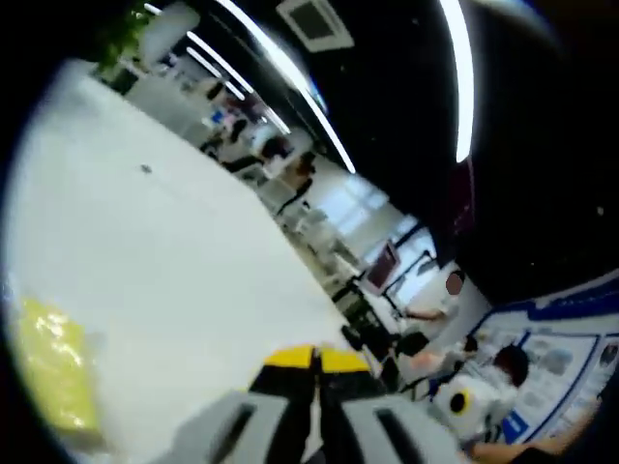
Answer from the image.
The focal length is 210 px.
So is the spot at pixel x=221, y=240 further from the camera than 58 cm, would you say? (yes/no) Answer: no
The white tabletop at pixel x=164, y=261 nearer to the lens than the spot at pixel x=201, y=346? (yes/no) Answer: no
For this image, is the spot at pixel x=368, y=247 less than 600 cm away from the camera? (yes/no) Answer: yes
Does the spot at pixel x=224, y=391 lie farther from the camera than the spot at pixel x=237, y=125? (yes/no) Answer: no
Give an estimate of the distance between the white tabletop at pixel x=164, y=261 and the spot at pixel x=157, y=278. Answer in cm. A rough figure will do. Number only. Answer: 4
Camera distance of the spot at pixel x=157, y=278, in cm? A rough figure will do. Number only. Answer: 20
